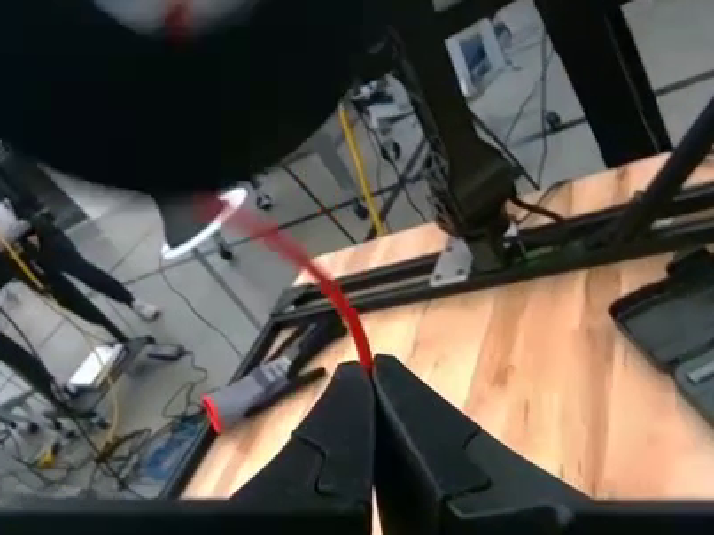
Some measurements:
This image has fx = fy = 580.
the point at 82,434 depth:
2.82 metres
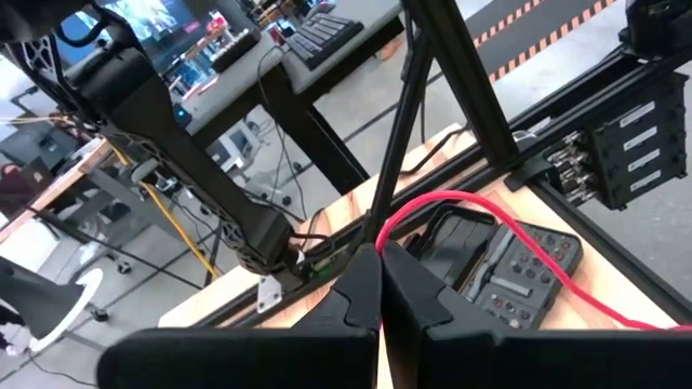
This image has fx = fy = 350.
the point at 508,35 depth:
2.21 metres
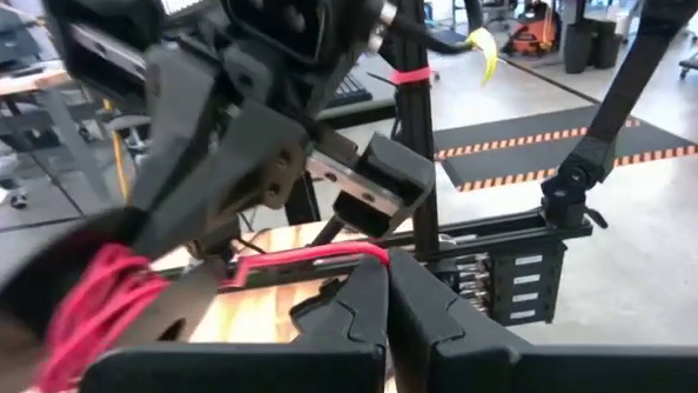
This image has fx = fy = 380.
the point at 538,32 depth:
4.46 metres
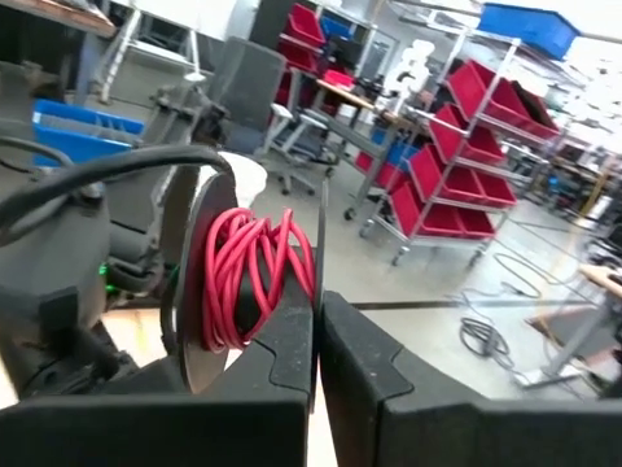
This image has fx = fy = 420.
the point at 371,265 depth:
3.22 metres
